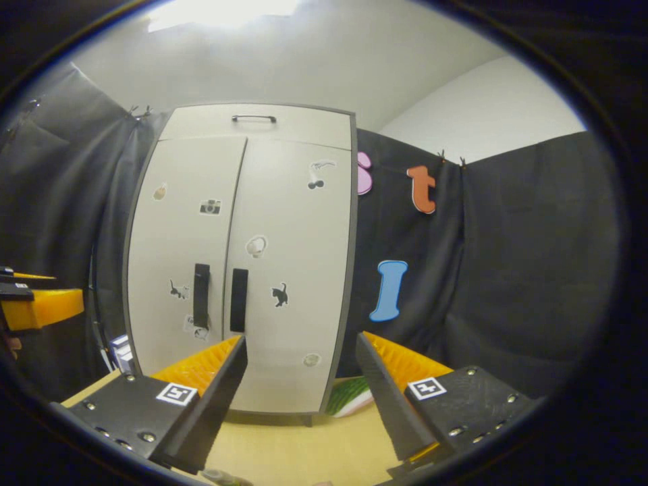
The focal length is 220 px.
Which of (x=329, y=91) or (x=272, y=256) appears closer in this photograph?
(x=272, y=256)

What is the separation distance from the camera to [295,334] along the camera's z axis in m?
0.371

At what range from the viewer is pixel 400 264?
3.179 feet

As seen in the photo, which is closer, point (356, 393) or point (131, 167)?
point (131, 167)

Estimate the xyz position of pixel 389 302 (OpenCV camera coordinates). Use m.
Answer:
(0.313, 0.314, 0.953)

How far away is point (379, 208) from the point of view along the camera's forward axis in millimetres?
946

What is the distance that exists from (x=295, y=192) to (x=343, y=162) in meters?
0.141

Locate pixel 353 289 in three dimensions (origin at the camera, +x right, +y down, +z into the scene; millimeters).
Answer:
(131, 229, 914)

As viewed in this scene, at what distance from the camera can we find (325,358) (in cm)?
37.8

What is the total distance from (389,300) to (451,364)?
0.611m

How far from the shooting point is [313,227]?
408mm

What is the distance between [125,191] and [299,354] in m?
0.768

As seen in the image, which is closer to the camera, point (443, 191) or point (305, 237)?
point (305, 237)

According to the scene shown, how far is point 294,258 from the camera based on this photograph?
1.282ft

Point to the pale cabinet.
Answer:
(202, 229)

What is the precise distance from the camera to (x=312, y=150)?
42.7 centimetres

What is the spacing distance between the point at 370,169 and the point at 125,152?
44.08 inches

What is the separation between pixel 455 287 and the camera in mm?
1028
